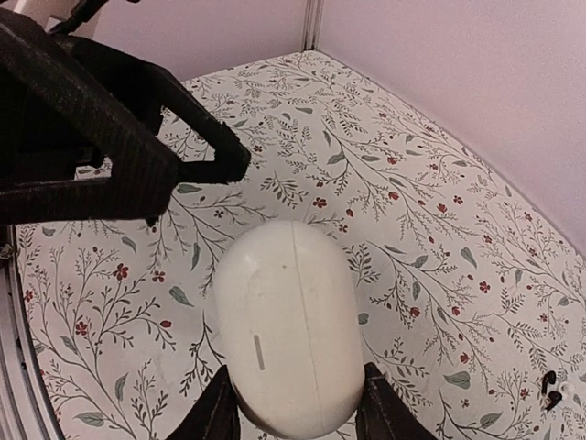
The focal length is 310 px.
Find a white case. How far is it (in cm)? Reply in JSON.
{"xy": [288, 330], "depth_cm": 7.5}
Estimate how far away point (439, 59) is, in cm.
49.3
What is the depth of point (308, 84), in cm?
57.4
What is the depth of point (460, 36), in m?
0.43
